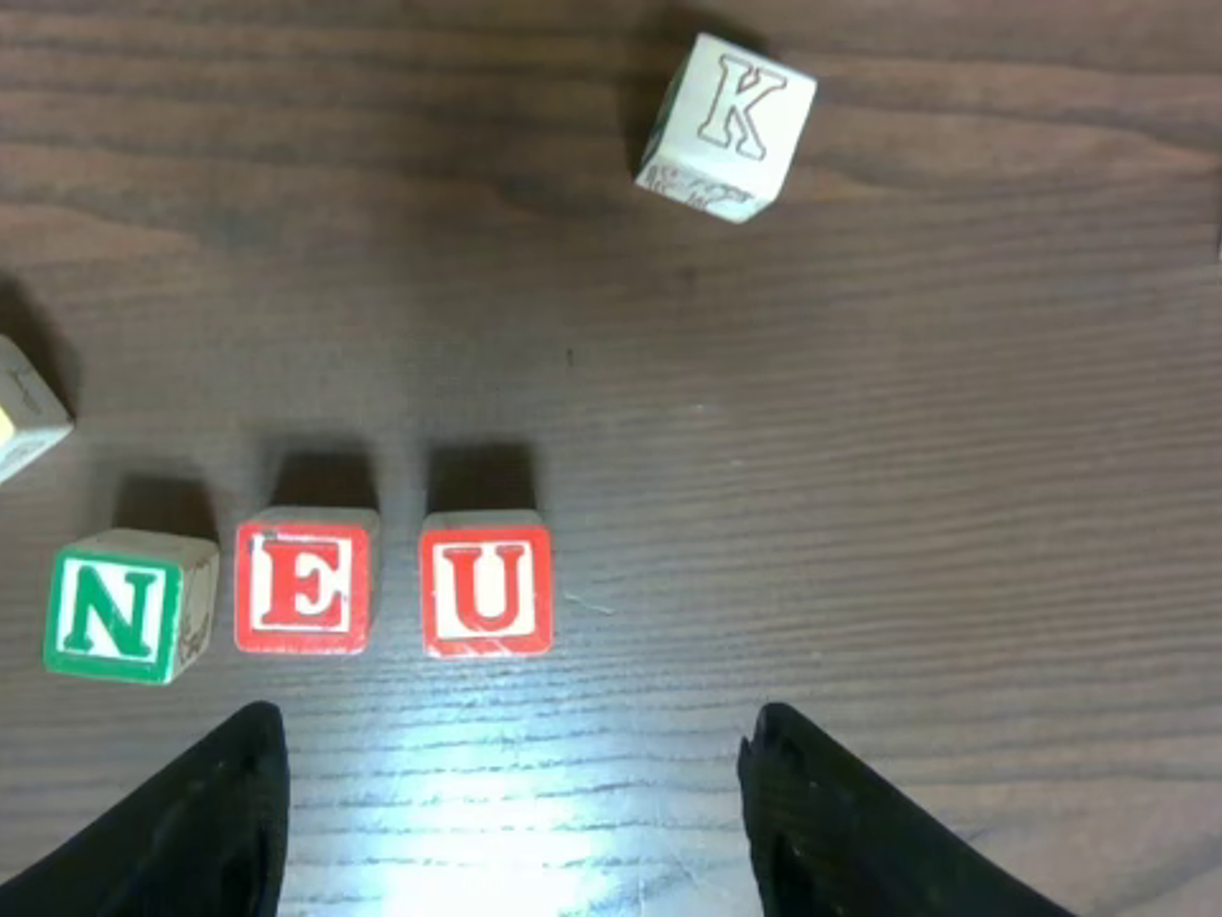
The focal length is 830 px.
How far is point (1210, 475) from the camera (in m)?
0.231
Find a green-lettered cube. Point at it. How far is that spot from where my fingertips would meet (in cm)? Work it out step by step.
Where the fingertips would meet: pixel (502, 752), depth ≈ 9.5 cm
Green-lettered cube: pixel (133, 576), depth ≈ 18.8 cm
Ahead = object depth − fingertip depth = 18.8 − 9.5 = 9.3 cm
Right of the fingertips ≈ -8.5 cm
Down from the fingertips ≈ -0.7 cm
Straight-line distance = √(ahead² + right² + down²) = √(9.3² + (-8.5)² + (-0.7)²) = 12.6 cm
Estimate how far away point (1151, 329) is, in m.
0.227
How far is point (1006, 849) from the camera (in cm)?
23.6
